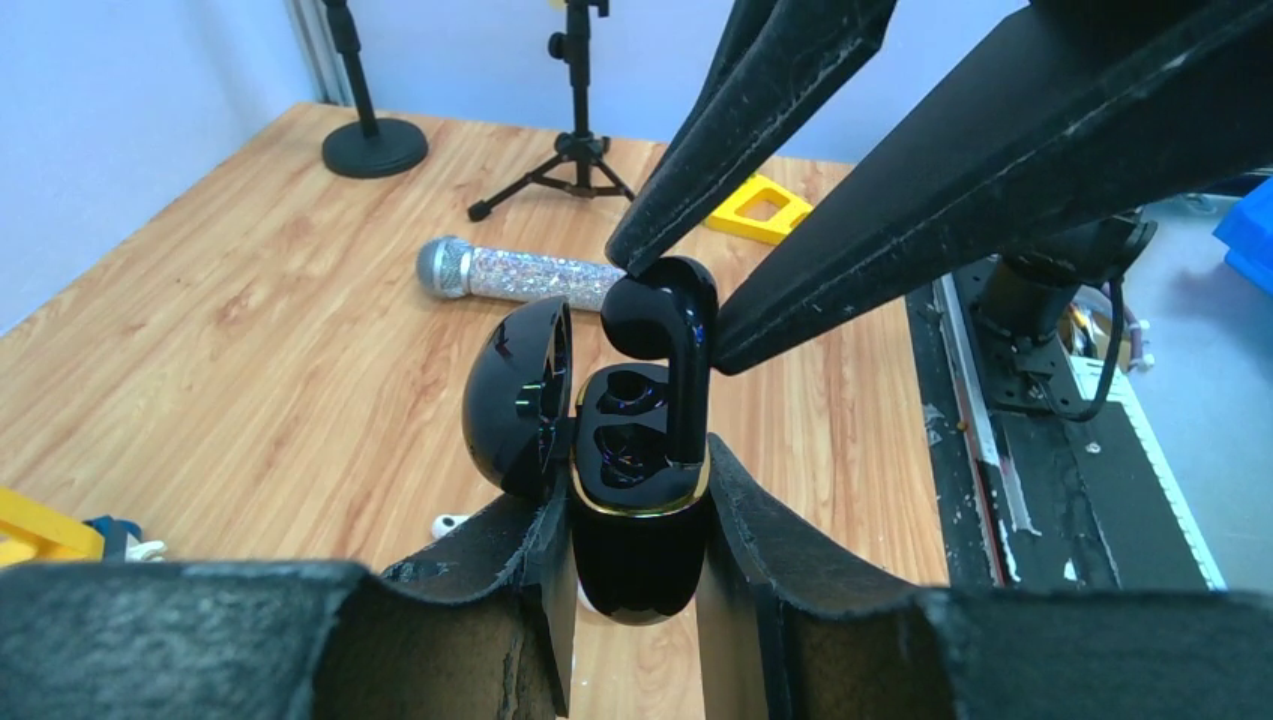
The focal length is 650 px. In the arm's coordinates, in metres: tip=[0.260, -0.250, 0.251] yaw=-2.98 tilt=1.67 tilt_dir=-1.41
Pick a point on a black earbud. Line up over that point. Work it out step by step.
Black earbud: pixel (661, 306)
Going straight down, the gripper lands at: (642, 441)
Error right in the picture ≈ 0.004 m
Error up in the picture ≈ -0.021 m (as if seen from straight overhead; perspective puts the point's pixel above the landing spot)
Picture right, in the arm's axes = (cos(yaw), sin(yaw)) = (cos(-2.98), sin(-2.98)) = (-0.987, -0.161)
Picture up, in the arm's axes = (-sin(yaw), cos(yaw)) = (0.161, -0.987)
Move = error right × picture right + error up × picture up = 0.004 × (-0.987, -0.161) + (-0.021) × (0.161, -0.987) = (-0.007, 0.020) m
Target = tip + move = (0.260, -0.250) + (-0.007, 0.020) = (0.253, -0.230) m
Distance to move = √((-0.007)² + 0.020²) = 0.021 m
Lined up already (within 0.02 m)? 0.021 ≥ 0.02, so no
